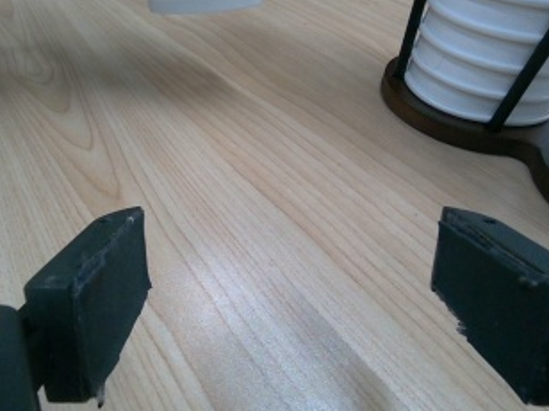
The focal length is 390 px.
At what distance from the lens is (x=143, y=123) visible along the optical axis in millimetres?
208

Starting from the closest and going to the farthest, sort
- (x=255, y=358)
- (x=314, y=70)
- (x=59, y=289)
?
(x=59, y=289), (x=255, y=358), (x=314, y=70)

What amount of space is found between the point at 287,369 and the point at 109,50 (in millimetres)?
247

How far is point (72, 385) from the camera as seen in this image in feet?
0.210

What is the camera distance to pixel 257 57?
274mm

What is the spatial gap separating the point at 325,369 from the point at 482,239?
0.223 feet

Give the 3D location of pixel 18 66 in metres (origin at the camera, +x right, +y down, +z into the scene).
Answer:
(-0.165, -0.090, 0.241)

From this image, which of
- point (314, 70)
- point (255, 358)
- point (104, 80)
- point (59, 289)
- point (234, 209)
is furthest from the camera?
point (314, 70)

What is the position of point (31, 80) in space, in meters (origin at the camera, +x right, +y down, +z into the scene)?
(-0.150, -0.077, 0.231)

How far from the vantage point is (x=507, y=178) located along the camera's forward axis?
200mm

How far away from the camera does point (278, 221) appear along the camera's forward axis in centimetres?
16.6

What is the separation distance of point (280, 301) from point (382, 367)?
0.129ft

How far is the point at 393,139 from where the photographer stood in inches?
8.53

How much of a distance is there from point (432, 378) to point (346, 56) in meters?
0.233

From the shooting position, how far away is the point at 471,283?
82 millimetres

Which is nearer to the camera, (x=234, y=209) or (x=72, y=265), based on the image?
(x=72, y=265)

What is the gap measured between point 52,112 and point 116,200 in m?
0.085

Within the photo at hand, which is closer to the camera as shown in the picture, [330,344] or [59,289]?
[59,289]

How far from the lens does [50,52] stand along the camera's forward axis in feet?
0.847

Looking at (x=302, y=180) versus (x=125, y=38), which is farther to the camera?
(x=125, y=38)

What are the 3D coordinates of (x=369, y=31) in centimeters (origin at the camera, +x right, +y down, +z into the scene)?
(7.9, -14.5, 32.5)

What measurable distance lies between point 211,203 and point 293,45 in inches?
6.98

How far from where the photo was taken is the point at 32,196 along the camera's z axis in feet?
0.536
